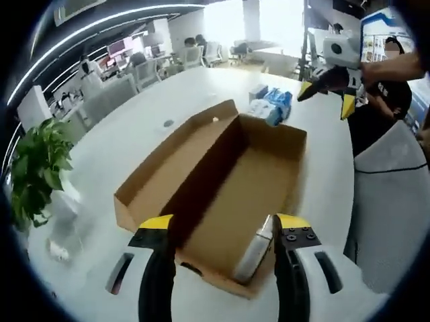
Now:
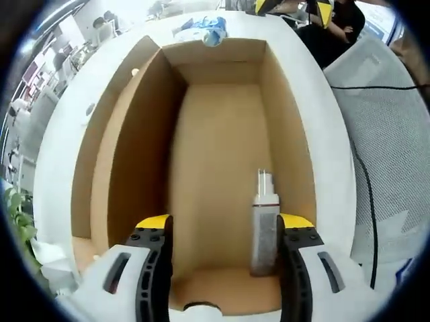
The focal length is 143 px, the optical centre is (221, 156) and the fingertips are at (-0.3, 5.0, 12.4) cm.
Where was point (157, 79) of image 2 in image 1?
[229, 137]
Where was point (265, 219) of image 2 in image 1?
[258, 244]
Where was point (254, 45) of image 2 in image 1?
[298, 134]
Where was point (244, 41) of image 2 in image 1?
[292, 129]
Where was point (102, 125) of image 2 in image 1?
[174, 144]
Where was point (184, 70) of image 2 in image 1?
[249, 134]
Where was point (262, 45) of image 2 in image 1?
[303, 135]
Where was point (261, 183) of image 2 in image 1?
[266, 223]
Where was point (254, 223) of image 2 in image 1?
[251, 245]
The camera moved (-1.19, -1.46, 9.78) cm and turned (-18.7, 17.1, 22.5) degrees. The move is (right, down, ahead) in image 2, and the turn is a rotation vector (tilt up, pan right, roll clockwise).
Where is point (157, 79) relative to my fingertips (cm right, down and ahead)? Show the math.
Same point in image 1: (229, 137)
Lens distortion: too large to triangulate
Estimated depth ~ 15.4 cm
Right of the camera ~ -8.3 cm
Down from the camera ~ -10.1 cm
Offset = (right, down, depth) - fingertips = (-8.3, -10.1, 15.4) - (-0.3, 5.0, 12.4) = (-8.0, -15.1, 3.0) cm
Between the fingers? no
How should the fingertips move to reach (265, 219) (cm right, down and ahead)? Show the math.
Same point in image 1: (258, 244)
Lens distortion: too large to triangulate
Estimated depth ~ 12.9 cm
Right of the camera ~ 4.4 cm
Down from the camera ~ 6.3 cm
Offset = (right, down, depth) - fingertips = (4.4, 6.3, 12.9) - (-0.3, 5.0, 12.4) = (4.7, 1.3, 0.5) cm
Between the fingers? maybe
